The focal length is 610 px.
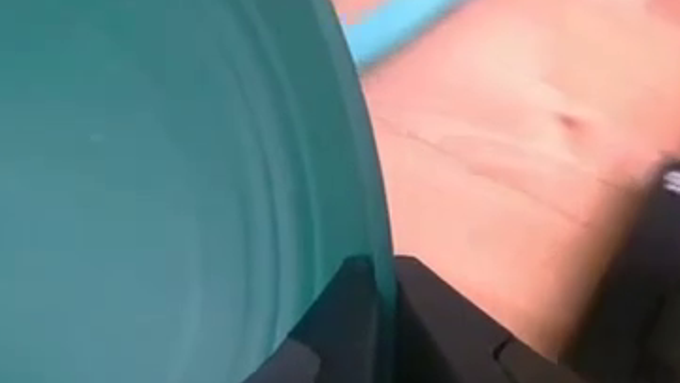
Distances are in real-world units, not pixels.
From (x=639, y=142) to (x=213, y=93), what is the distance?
20.9 centimetres

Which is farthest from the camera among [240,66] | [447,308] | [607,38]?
[607,38]

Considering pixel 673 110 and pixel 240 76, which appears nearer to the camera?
pixel 240 76

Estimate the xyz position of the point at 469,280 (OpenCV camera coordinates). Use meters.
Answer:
(0.056, 0.039, 0.271)

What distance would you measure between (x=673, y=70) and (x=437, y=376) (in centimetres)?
25.0

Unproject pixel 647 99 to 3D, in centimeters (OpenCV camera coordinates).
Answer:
(13.2, -4.0, 26.9)

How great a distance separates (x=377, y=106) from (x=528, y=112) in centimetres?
6.5

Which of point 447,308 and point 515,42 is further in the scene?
point 515,42

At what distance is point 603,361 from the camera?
0.252m

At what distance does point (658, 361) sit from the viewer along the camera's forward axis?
241mm

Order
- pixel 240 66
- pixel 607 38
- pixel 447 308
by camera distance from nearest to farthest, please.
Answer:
pixel 447 308 → pixel 240 66 → pixel 607 38

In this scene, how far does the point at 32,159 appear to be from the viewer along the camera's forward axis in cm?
14.8

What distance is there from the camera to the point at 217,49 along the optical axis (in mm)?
125

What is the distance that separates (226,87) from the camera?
0.127m

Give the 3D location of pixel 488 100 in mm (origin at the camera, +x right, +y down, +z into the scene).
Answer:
(64, -39, 270)

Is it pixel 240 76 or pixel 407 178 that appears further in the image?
pixel 407 178

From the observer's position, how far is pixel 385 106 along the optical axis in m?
0.270

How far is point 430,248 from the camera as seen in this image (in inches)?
10.66

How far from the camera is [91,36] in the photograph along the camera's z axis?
0.443ft

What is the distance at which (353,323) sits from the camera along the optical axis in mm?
80

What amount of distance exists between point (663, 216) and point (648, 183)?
14 millimetres

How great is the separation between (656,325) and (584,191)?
61mm
